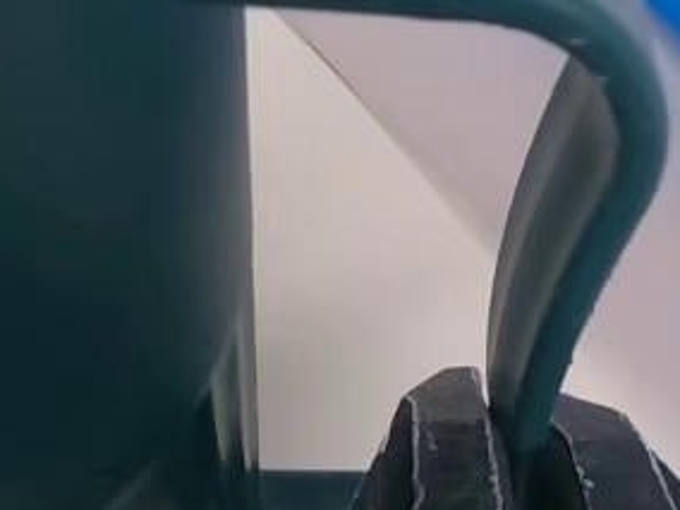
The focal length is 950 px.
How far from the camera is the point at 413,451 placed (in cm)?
7.3

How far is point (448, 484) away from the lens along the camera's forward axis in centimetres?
6.9

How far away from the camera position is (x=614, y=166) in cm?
6.2

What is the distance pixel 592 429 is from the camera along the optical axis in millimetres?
75

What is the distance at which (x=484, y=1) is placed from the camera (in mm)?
58

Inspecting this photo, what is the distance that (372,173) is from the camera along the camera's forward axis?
237 millimetres

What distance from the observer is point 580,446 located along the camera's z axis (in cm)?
7.3

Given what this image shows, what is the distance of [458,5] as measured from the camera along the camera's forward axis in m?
0.059

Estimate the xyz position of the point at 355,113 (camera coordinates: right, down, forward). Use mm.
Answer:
(4, -37, 248)

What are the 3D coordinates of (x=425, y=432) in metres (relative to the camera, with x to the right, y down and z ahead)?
(0.007, 0.014, 0.075)

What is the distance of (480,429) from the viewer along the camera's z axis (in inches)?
2.98

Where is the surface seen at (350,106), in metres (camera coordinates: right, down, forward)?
(0.003, -0.039, 0.250)
